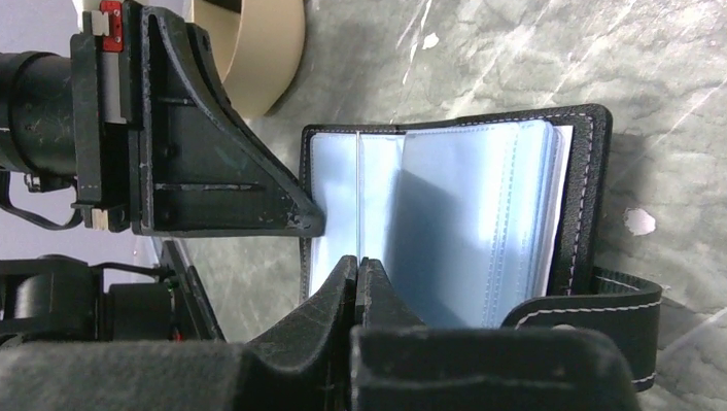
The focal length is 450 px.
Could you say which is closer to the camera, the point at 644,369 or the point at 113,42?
the point at 644,369

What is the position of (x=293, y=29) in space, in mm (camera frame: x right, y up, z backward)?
(-41, 105, -270)

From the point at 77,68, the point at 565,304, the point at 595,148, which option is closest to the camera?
the point at 565,304

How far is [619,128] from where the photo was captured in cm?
12.0

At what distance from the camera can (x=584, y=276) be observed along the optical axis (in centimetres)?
11.1

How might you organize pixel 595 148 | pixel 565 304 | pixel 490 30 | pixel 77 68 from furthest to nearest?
pixel 77 68
pixel 490 30
pixel 595 148
pixel 565 304

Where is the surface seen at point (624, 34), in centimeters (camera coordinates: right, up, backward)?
(7.2, 4.7, -12.1)

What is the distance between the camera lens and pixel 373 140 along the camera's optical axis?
0.19m

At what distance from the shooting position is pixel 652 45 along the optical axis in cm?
11.5

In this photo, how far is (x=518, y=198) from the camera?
4.95 inches

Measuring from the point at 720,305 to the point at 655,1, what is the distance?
7.9cm

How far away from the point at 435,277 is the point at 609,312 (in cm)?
7.4

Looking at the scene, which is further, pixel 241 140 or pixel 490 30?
pixel 241 140

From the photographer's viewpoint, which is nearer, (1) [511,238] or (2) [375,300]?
(2) [375,300]

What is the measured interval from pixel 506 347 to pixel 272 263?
0.912 feet

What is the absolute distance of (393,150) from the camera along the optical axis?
184 mm

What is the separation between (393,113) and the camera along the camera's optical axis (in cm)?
20.4

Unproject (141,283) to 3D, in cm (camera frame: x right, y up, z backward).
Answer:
(-21.7, -7.7, -44.3)

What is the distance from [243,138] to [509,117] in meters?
0.13

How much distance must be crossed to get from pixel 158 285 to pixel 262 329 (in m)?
0.19

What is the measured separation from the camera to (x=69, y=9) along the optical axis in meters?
0.55

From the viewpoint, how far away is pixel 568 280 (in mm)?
114

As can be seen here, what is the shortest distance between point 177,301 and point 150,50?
0.986 ft
